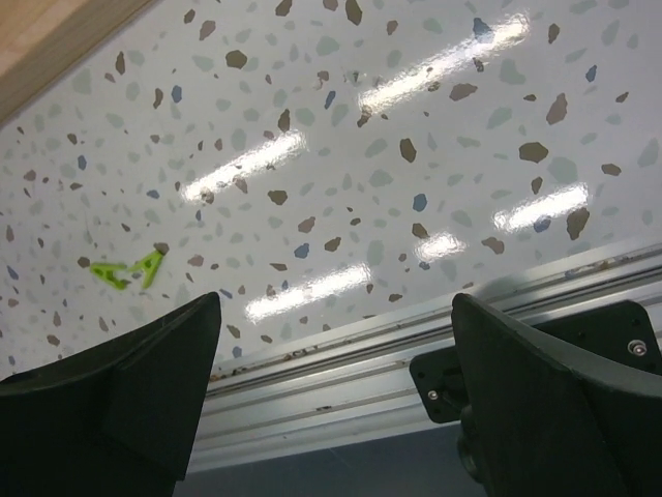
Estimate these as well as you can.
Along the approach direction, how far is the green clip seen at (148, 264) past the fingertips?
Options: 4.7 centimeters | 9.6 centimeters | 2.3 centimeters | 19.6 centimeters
19.6 centimeters
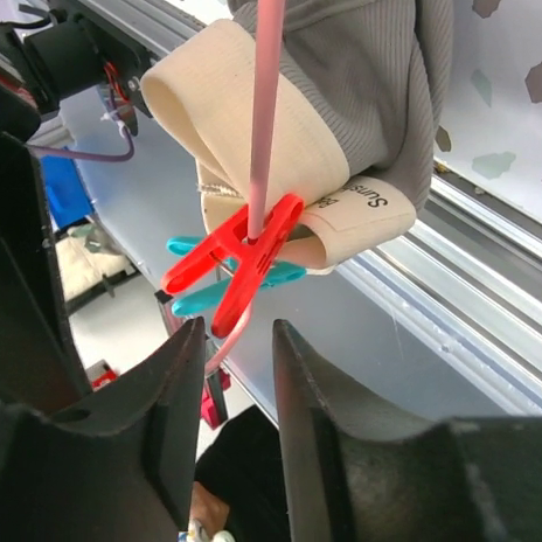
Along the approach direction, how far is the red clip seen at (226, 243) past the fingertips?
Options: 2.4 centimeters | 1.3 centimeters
1.3 centimeters
